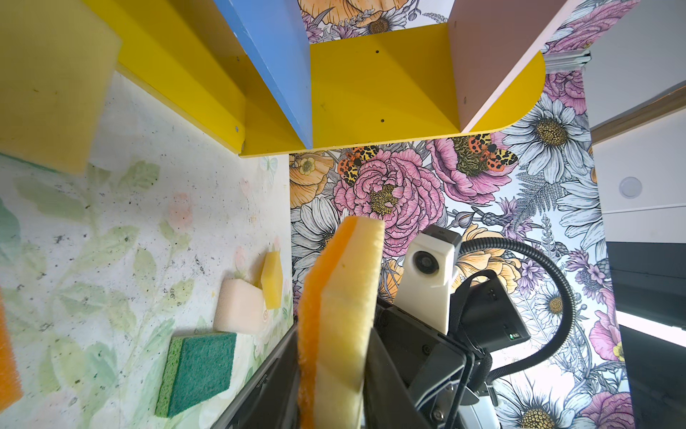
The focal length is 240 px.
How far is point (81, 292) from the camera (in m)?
0.194
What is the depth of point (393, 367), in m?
0.072
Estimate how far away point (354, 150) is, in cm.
83.4
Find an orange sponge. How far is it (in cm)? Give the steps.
Position in the image: (346, 322)
Edge pixels: (298, 318), (371, 327)
Span in the image = sqrt((371 - 298)^2 + (327 - 318)^2) = 74 px
True span: about 2.2 cm
Distance from the camera = focal length * true span / span in the image = 240 * 2.2 / 74 = 7.1 cm
